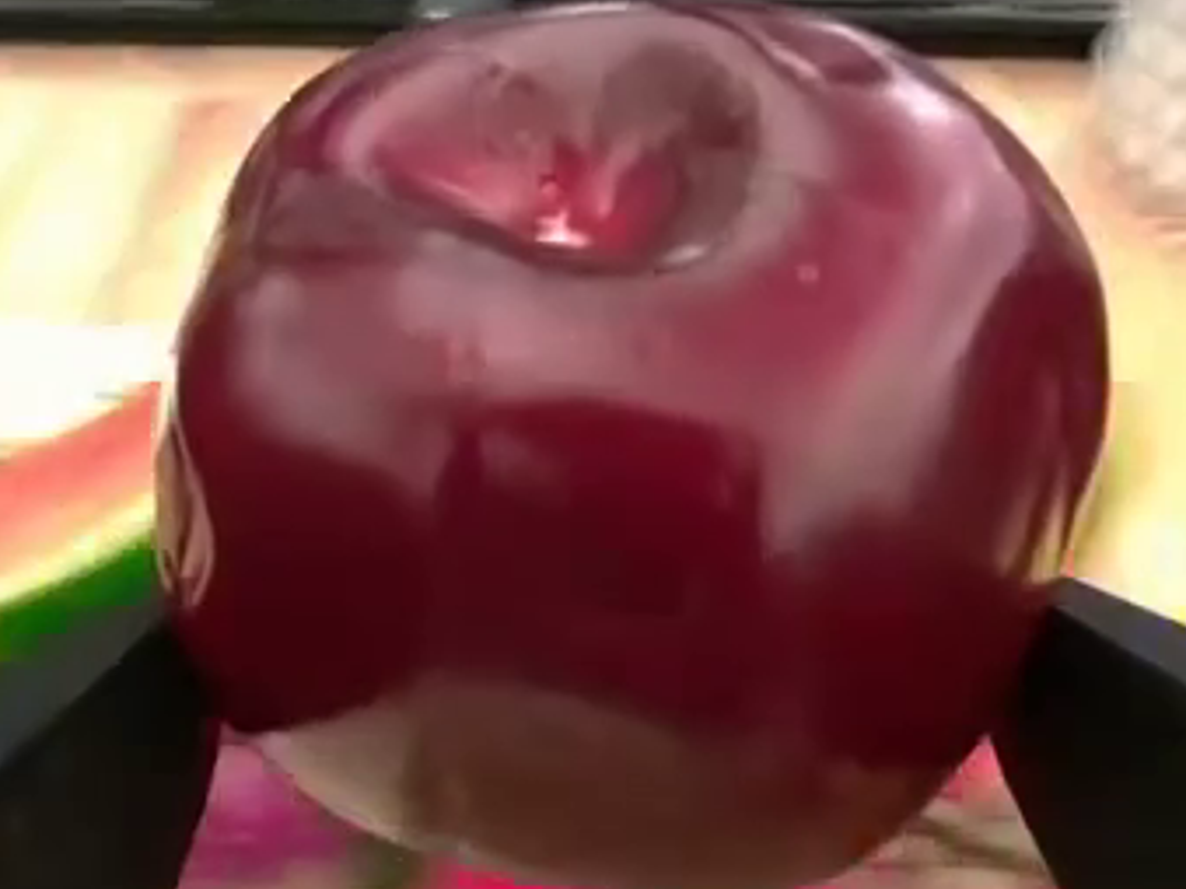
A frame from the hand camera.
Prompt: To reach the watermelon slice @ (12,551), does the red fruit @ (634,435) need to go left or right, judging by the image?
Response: Left

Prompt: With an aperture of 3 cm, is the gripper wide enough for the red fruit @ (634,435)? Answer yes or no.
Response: No

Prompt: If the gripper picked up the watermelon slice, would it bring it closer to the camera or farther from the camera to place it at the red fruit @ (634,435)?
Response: Closer

